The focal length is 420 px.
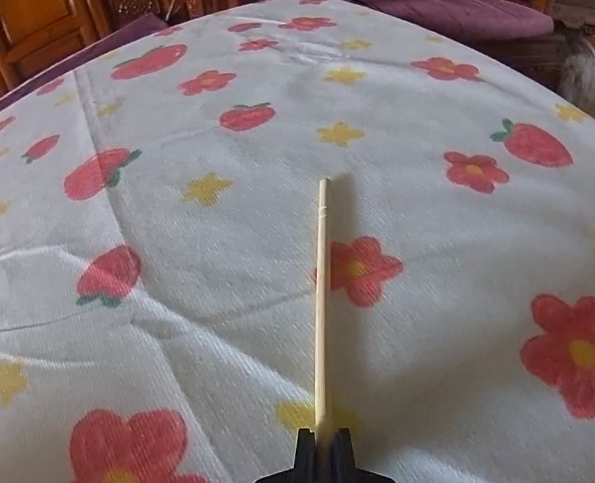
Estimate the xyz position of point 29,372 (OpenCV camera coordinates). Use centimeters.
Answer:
(-12.0, 5.0, 14.9)

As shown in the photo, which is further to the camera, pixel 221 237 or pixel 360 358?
pixel 221 237

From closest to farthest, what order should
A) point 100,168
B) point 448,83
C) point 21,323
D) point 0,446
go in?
point 0,446
point 21,323
point 100,168
point 448,83

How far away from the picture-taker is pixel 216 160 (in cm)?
23.0

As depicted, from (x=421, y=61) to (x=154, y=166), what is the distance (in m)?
0.222

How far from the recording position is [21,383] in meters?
0.145

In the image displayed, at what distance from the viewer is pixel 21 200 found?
0.242m

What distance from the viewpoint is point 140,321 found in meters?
0.160

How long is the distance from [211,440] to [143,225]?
117 mm

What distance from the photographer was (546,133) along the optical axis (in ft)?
0.769

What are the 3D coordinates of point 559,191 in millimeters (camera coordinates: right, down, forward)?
(140, -35, 194)

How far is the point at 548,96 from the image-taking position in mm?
271

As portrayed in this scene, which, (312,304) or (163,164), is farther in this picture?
(163,164)

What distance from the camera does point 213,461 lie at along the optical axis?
118mm

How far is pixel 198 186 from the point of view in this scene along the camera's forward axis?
21.5 centimetres

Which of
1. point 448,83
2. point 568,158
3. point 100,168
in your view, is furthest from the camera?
point 448,83

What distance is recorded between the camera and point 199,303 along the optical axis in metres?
0.163

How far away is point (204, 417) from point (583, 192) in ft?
0.730

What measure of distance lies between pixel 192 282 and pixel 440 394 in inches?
4.24

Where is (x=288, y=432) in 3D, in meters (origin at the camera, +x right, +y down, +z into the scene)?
(-0.003, 0.061, 0.123)

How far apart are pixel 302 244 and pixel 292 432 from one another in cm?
8.1

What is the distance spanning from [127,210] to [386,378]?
6.22 inches

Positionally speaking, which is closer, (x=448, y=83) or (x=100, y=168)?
(x=100, y=168)
